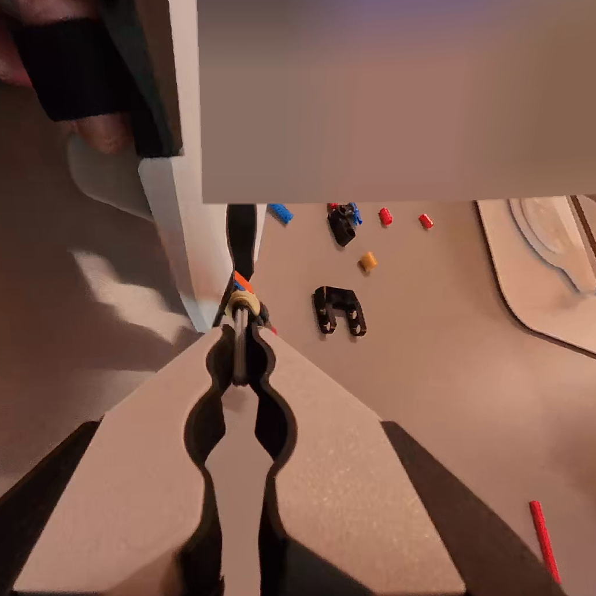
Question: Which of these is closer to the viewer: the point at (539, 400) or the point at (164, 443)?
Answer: The point at (164, 443).

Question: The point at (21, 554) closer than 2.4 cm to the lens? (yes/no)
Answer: No.

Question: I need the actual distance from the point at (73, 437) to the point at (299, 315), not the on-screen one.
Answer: 15.0 cm.

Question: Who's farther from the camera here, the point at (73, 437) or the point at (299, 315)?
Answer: The point at (299, 315).

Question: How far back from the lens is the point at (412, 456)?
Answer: 8.6 cm.

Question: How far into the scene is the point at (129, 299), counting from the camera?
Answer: 17.3 cm.

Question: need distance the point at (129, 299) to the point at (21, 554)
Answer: 12.3 cm.

